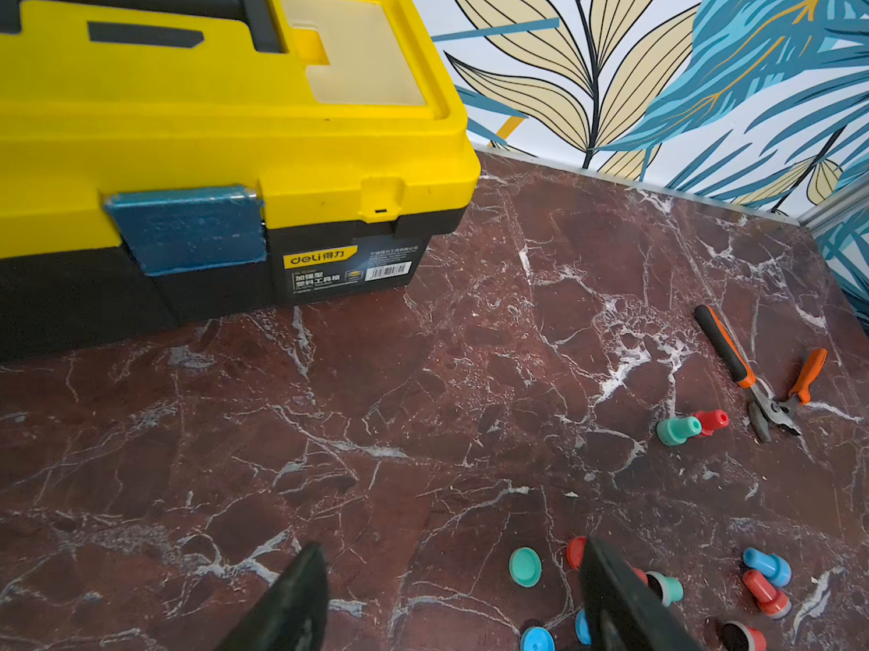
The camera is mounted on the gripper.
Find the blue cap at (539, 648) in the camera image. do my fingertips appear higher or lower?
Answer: The fingertips are higher in the camera image.
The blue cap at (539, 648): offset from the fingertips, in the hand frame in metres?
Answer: Estimate: 0.065 m right, 0.255 m down and 0.106 m forward.
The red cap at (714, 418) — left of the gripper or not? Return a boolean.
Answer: false
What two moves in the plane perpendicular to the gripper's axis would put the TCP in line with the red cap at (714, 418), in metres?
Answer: To line the gripper up with the red cap at (714, 418) in its own frame, it should move 0.280 m right and 0.180 m down.
